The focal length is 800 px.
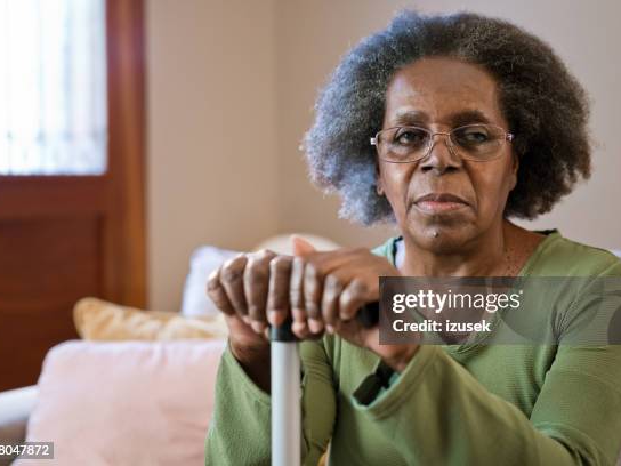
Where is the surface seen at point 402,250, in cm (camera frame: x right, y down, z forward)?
(14, 3, 125)

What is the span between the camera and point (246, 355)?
90 cm

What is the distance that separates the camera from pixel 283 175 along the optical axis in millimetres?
2495

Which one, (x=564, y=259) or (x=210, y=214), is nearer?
(x=564, y=259)

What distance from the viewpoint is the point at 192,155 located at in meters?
2.33

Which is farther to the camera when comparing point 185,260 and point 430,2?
point 185,260

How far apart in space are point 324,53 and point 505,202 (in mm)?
1164

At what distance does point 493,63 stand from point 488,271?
0.30 m

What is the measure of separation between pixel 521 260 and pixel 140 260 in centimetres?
136

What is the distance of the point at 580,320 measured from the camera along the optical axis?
3.29 ft

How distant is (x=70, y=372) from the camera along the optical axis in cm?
152

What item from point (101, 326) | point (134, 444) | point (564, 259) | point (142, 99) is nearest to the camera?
point (564, 259)

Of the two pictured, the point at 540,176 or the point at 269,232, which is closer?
the point at 540,176

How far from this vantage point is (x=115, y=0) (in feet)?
6.98

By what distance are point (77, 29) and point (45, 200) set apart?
0.45 meters

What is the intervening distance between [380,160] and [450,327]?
0.90ft

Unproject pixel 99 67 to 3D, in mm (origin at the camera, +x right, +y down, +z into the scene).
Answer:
(-557, -436, 2113)

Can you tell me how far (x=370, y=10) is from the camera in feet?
6.81

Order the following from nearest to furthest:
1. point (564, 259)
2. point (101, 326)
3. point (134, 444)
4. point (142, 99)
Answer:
1. point (564, 259)
2. point (134, 444)
3. point (101, 326)
4. point (142, 99)

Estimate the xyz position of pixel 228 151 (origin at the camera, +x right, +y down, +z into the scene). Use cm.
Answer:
(-25, -25, 242)

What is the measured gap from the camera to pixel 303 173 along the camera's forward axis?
2410mm

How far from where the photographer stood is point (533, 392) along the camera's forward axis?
3.38ft

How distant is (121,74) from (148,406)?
1044 millimetres
